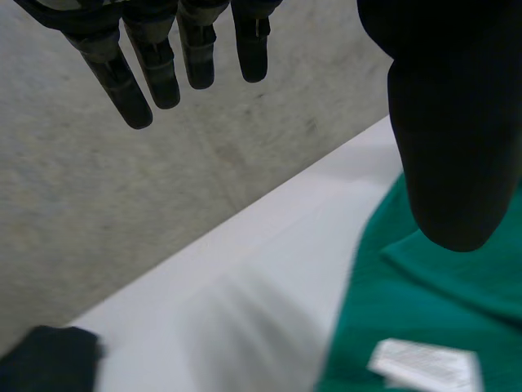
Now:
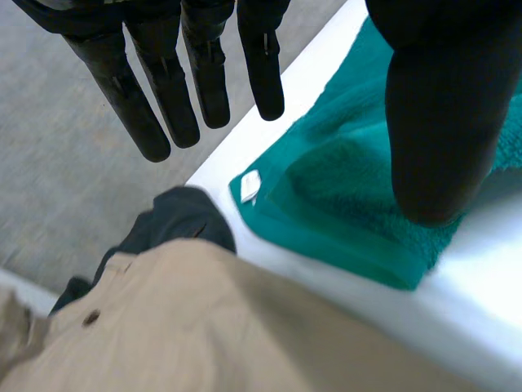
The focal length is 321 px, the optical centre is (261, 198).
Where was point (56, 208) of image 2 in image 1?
out of view
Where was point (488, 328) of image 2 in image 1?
out of view
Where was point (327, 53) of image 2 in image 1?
[292, 206]
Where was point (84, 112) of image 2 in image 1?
[8, 202]
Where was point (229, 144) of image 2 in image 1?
[163, 274]
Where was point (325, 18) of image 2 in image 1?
[303, 164]
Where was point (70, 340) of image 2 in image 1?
out of view
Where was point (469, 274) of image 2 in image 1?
out of view
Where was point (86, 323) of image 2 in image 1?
out of view
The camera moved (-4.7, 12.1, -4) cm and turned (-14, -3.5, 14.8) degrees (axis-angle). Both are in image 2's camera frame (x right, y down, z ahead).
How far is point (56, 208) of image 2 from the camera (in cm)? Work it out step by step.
In image 1: out of view, so can't triangulate
Estimated depth ≈ 52.6 cm
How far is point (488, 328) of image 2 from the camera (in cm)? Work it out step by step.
In image 1: out of view, so can't triangulate
Estimated depth ≈ 15.3 cm
